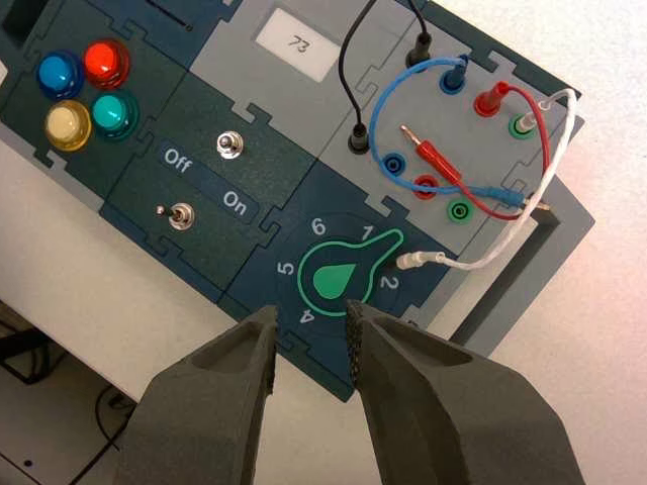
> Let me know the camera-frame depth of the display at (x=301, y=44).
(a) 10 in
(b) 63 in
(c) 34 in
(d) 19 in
(a)
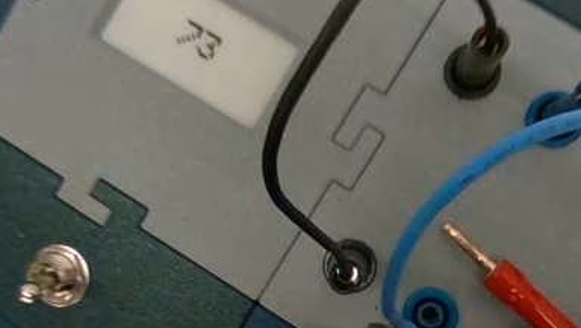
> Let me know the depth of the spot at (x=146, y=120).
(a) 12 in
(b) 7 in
(b)
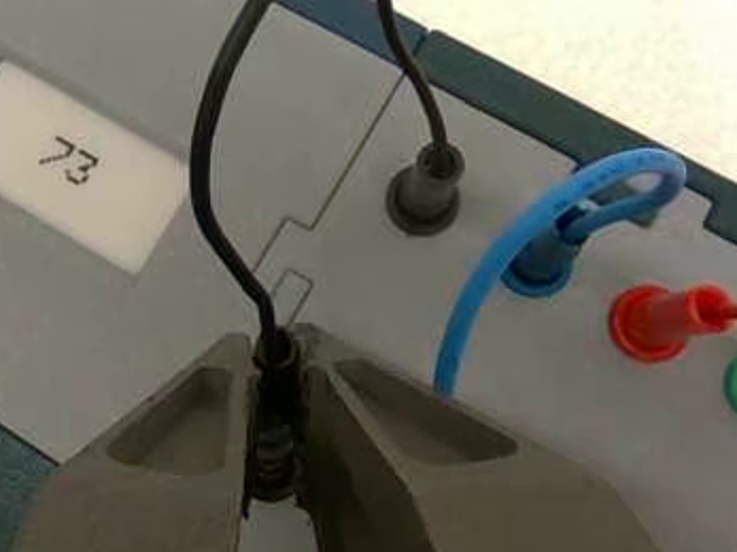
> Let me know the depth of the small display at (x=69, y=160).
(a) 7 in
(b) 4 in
(a)
